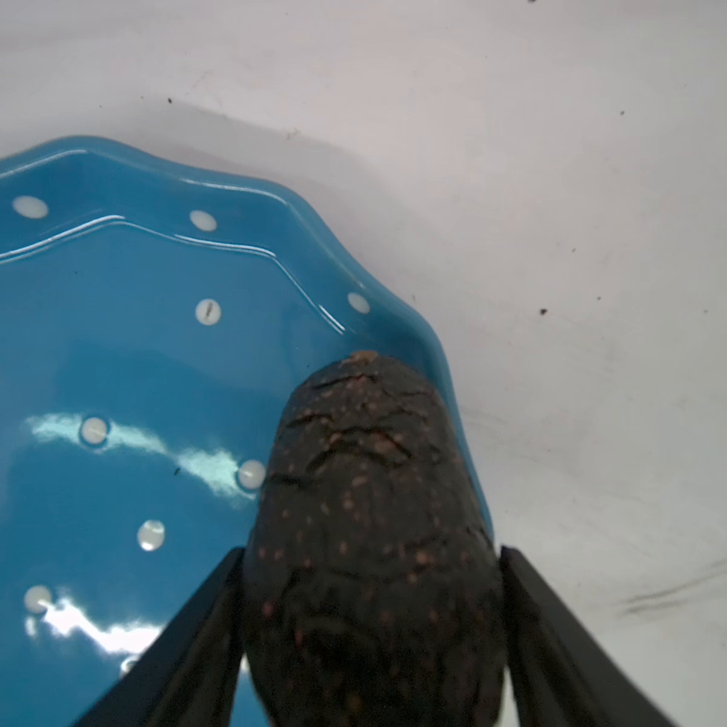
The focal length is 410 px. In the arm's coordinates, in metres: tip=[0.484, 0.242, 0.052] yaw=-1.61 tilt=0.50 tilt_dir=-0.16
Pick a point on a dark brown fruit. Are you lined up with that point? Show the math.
Dark brown fruit: pixel (373, 627)
Where the gripper would land: (376, 580)
Gap right in the image ≈ -0.002 m
Gap up in the image ≈ 0.008 m (as if seen from straight overhead; perspective puts the point's pixel below the landing spot)
Image right, in the arm's axes = (cos(yaw), sin(yaw)) = (cos(-1.61), sin(-1.61)) = (-0.039, -0.999)
Image up, in the arm's axes = (-sin(yaw), cos(yaw)) = (0.999, -0.039)
Move = gap right × image right + gap up × image up = -0.002 × (-0.039, -0.999) + 0.008 × (0.999, -0.039) = (0.008, 0.002) m
Target = tip + move = (0.484, 0.242) + (0.008, 0.002) = (0.492, 0.244) m
Distance to move = √(0.008² + 0.002²) = 0.008 m
Lined up (within 0.02 m)? 0.008 < 0.02, so yes
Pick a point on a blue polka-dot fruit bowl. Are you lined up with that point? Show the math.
Blue polka-dot fruit bowl: pixel (74, 311)
Where the gripper would land: (376, 580)
Gap right in the image ≈ -0.079 m
Gap up in the image ≈ 0.059 m
Image right, in the arm's axes = (cos(yaw), sin(yaw)) = (cos(-1.61), sin(-1.61)) = (-0.039, -0.999)
Image up, in the arm's axes = (-sin(yaw), cos(yaw)) = (0.999, -0.039)
Move = gap right × image right + gap up × image up = -0.079 × (-0.039, -0.999) + 0.059 × (0.999, -0.039) = (0.062, 0.077) m
Target = tip + move = (0.484, 0.242) + (0.062, 0.077) = (0.546, 0.319) m
Distance to move = √(0.062² + 0.077²) = 0.099 m
Lined up (within 0.02 m)? 0.099 ≥ 0.02, so no
